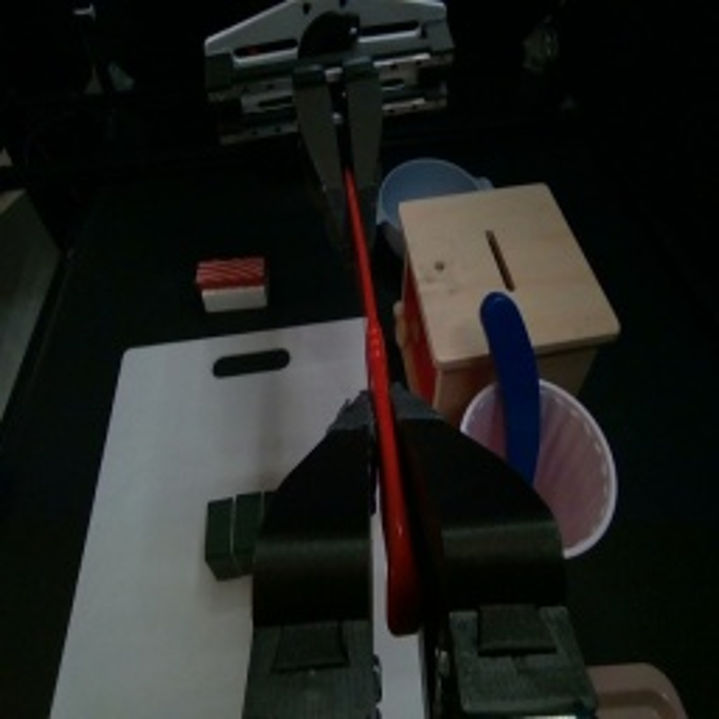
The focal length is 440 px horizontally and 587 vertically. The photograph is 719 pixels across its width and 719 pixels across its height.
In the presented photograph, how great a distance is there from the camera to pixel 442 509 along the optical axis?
0.080m

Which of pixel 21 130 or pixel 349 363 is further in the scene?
pixel 21 130

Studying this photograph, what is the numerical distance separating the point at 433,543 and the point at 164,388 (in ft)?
1.295

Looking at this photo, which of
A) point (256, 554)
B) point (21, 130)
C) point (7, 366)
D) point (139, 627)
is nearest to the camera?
point (256, 554)

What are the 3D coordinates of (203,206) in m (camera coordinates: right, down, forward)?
(-0.201, -0.146, 0.553)

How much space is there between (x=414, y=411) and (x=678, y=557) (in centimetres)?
35.3

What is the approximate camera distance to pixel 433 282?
0.333 meters

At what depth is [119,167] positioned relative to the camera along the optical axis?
0.577m

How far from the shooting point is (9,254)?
514mm

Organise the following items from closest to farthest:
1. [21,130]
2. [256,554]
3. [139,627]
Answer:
1. [256,554]
2. [139,627]
3. [21,130]

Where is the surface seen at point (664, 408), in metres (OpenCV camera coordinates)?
(0.289, 0.035, 0.417)

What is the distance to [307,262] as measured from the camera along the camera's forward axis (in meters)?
0.506

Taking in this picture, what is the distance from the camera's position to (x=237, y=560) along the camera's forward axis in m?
0.324

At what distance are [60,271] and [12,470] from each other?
197 mm

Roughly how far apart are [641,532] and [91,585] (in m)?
0.442

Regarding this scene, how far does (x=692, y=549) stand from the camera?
354 mm

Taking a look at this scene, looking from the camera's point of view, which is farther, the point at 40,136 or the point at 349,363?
the point at 40,136

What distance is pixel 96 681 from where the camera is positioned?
11.98 inches

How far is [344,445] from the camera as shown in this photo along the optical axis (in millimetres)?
103

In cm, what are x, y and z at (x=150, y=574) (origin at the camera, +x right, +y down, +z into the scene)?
(-16.5, 12.4, 33.8)

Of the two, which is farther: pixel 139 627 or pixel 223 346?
pixel 223 346

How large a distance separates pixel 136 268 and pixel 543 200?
0.435 m

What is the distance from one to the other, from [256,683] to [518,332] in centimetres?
24.7
